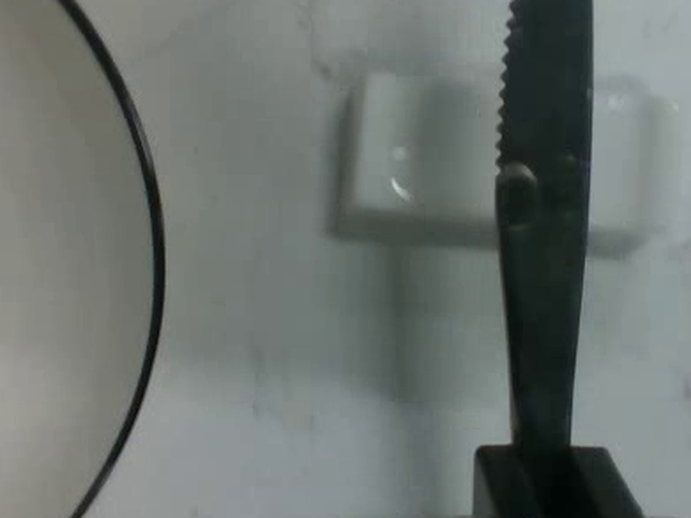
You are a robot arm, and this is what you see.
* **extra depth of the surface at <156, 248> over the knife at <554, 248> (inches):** 2
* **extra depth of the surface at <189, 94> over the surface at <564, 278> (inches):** 3
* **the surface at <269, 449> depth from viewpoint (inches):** 10
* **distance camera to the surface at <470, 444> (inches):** 10
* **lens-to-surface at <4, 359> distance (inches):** 9
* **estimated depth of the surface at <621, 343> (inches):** 10
